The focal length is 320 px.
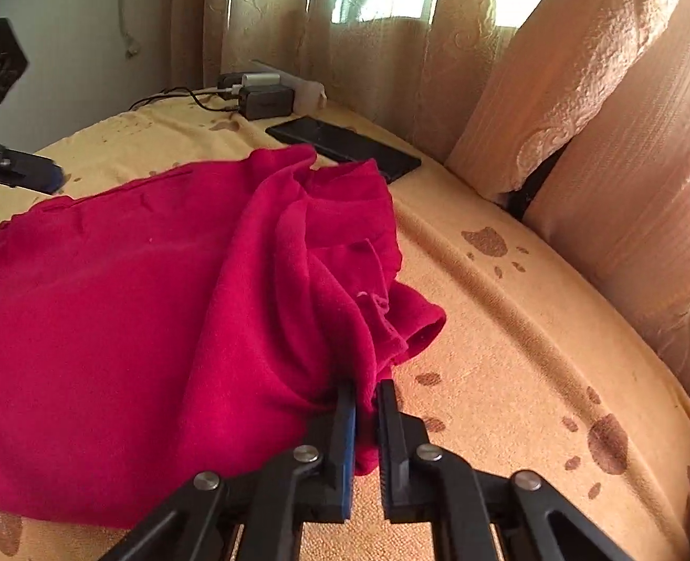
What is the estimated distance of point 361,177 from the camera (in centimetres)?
22.2

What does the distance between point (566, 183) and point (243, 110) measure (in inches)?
14.78

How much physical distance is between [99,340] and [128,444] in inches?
2.31

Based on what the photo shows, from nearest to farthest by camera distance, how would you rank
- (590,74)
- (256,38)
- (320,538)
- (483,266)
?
(320,538)
(590,74)
(483,266)
(256,38)

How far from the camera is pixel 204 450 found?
0.317ft

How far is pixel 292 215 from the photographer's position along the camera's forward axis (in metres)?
0.171

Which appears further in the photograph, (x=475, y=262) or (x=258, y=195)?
(x=475, y=262)

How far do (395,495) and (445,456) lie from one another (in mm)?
17

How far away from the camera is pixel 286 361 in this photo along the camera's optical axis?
124 millimetres

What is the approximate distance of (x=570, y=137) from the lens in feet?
0.603

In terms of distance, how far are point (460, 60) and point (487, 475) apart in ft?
1.073

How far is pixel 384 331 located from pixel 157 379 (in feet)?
0.345

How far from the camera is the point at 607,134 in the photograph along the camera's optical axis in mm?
163

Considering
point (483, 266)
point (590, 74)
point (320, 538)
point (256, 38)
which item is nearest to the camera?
point (320, 538)

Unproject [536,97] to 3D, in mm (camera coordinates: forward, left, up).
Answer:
(164, -125, 127)

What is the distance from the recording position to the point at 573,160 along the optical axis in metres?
0.202

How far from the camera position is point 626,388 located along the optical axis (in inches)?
6.28

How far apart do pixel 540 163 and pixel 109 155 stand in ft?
1.505

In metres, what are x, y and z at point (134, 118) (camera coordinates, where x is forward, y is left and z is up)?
(0.388, 0.338, 0.265)

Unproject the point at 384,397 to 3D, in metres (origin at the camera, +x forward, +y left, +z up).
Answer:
(0.102, -0.013, -0.039)

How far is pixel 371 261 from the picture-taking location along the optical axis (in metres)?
0.170

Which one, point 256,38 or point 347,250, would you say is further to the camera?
point 256,38

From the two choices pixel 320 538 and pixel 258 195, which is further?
pixel 258 195
